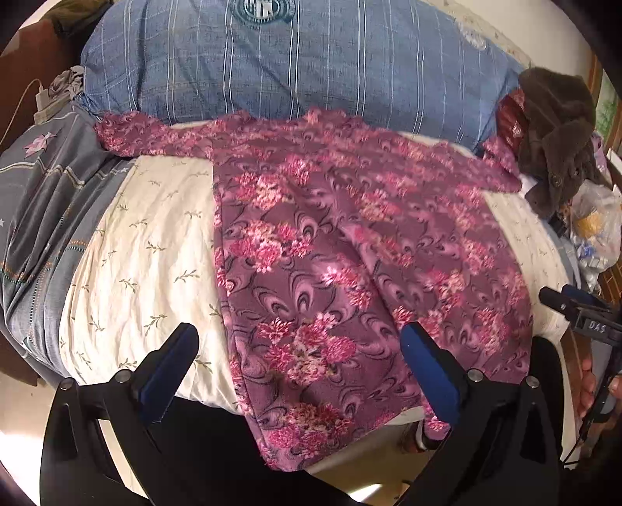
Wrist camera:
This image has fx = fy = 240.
Measured point to point, the surface at (x=281, y=203) and the surface at (x=477, y=218) are 29.1 cm apart.
Of the surface at (x=477, y=218) and the surface at (x=152, y=136), the lower depth value goes to the surface at (x=477, y=218).
The camera depth at the surface at (x=281, y=203) is 24.9 cm.
Of the surface at (x=424, y=380) and the surface at (x=283, y=400), the lower depth value goes to the surface at (x=424, y=380).
The estimated depth of the surface at (x=351, y=189) from the camera is 29.8 cm.
The estimated depth of the surface at (x=245, y=282) from the camera is 20.3 cm.
A straight line from the surface at (x=283, y=400) to the surface at (x=424, y=380) would be 12.0 cm long.
Measured in 3D, the distance from the surface at (x=245, y=282) to the surface at (x=351, y=189) is 18.2 cm.
